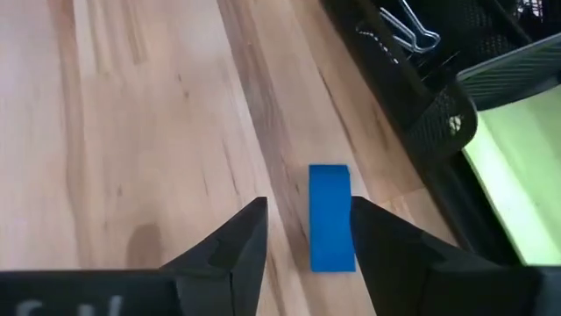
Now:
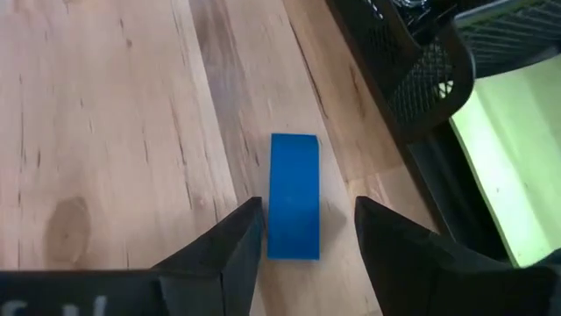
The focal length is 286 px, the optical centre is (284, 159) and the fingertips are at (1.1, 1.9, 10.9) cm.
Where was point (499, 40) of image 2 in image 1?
[499, 82]
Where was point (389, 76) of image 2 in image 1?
[407, 115]
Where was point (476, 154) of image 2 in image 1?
[487, 177]
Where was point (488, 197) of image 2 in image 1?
[501, 215]
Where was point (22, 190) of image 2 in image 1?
[107, 220]
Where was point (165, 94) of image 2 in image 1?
[218, 136]
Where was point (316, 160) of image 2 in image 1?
[347, 185]
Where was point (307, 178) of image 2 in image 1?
[343, 203]
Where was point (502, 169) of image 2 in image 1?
[513, 190]
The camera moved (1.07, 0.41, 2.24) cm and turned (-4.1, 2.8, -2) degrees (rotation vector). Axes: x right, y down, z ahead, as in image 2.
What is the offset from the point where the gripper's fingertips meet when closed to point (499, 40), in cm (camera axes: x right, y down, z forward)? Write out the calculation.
Same point in image 1: (499, 82)
Lens distortion: small
Without the rotation = (499, 82) rotated by (4.1, -2.8, 2) degrees = (485, 70)
Parallax in y = 70 - 40 = 30 px
Pixels from centre = 70 - 159 = -89 px
Depth = (focal length * move down - pixels from centre * move ahead) / parallax = (286 * 0.41 - (-89) * 2.24) / 30 = (117.26 - (-199.36)) / 30 = 316.62 / 30 = 10.6 cm
Right of the camera = (x - centre x) * depth / focal length = (499 - 284) * 10.6 / 286 = 8.0 cm
Down from the camera = (y - centre y) * depth / focal length = (40 - 159) * 10.6 / 286 = -4.4 cm
From the fingertips = (right, down, depth) - fingertips = (8.0, -4.4, 10.6) - (1.1, 1.9, 10.9) = (6.9, -6.3, -0.3) cm
Between the fingers? no
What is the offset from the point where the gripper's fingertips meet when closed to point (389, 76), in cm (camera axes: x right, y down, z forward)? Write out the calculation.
Same point in image 1: (407, 115)
Lens distortion: small
Without the rotation = (407, 115) rotated by (4.1, -2.8, 2) degrees = (394, 99)
Parallax in y = 99 - 76 = 23 px
Pixels from centre = 99 - 159 = -60 px
Depth = (focal length * move down - pixels from centre * move ahead) / parallax = (286 * 0.41 - (-60) * 2.24) / 23 = (117.26 - (-134.4)) / 23 = 251.66 / 23 = 10.9 cm
Right of the camera = (x - centre x) * depth / focal length = (389 - 284) * 10.9 / 286 = 4.0 cm
Down from the camera = (y - centre y) * depth / focal length = (76 - 159) * 10.9 / 286 = -3.2 cm
From the fingertips = (right, down, depth) - fingertips = (4.0, -3.2, 10.9) - (1.1, 1.9, 10.9) = (2.9, -5.1, 0.0) cm
Between the fingers? no
